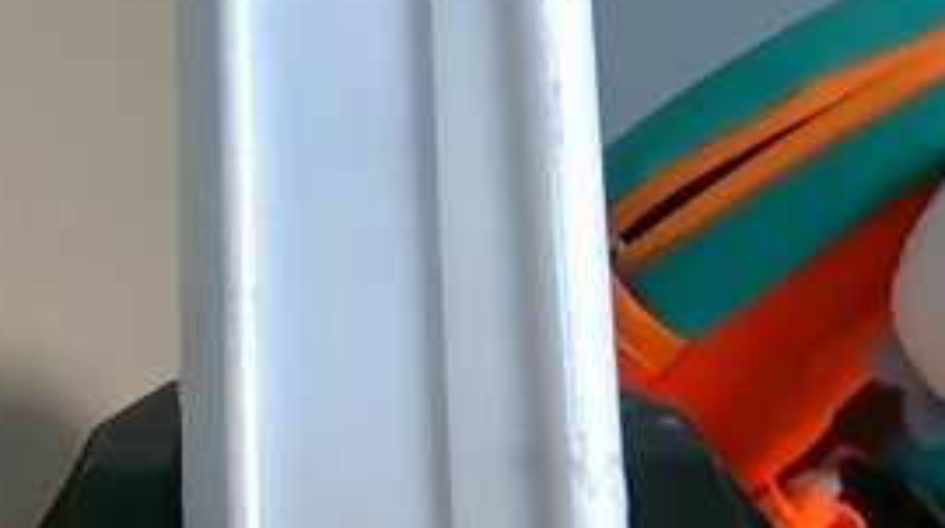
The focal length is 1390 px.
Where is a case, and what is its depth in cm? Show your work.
Position in the image: (386, 229)
Opposite edges: (185, 321), (612, 310)
Span in pixels = sqrt((612 - 185)^2 + (321 - 310)^2) = 427 px
Real span: about 2.8 cm
Distance from the camera = focal length * real span / span in pixels = 1390 * 2.8 / 427 = 9.1 cm
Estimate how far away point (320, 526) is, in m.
0.087
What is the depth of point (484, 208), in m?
0.090
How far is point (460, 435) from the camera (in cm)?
8.8
